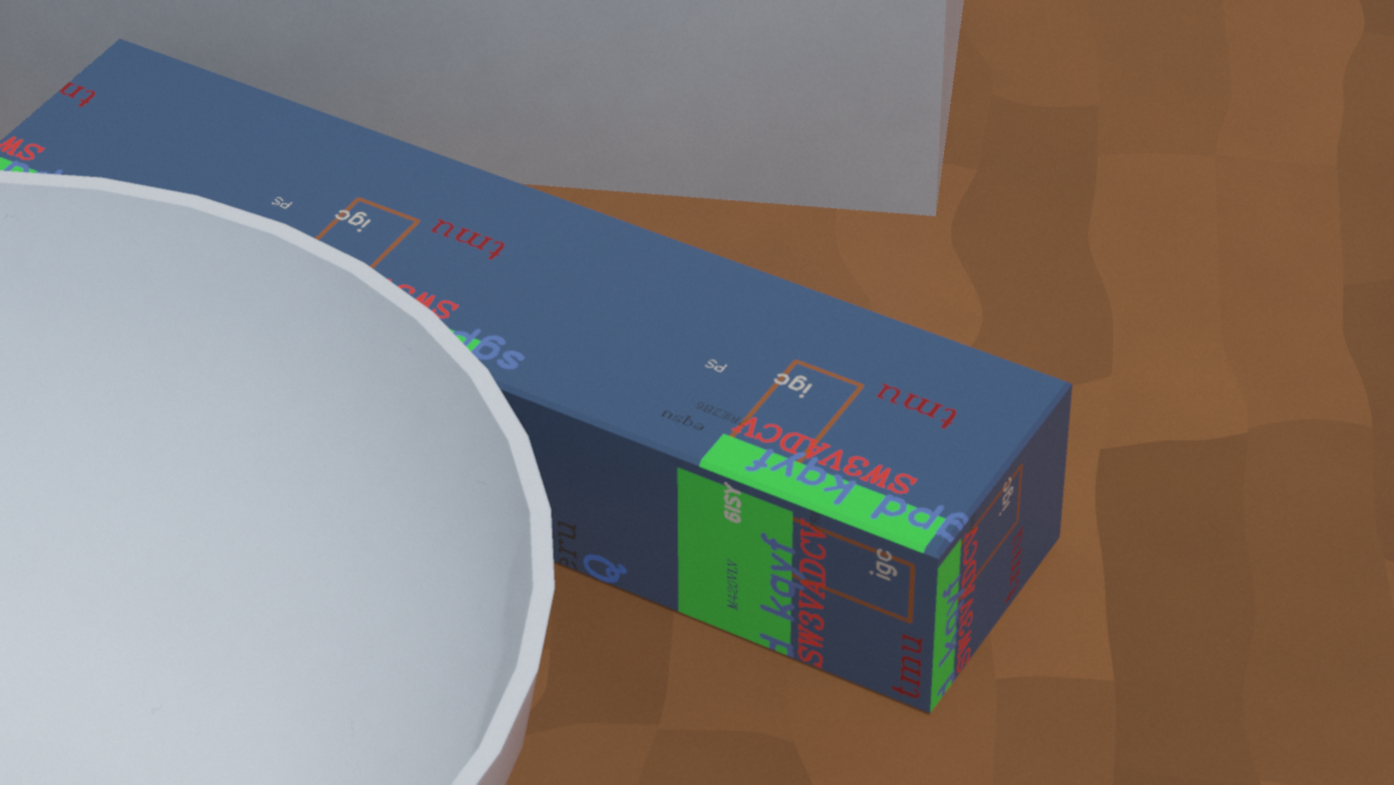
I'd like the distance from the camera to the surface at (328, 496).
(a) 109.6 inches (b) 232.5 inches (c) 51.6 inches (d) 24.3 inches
d
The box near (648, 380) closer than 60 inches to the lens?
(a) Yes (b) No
a
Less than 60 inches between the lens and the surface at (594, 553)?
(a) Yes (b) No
a
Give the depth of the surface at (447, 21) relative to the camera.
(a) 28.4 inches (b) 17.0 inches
a
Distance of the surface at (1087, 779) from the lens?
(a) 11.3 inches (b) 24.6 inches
b
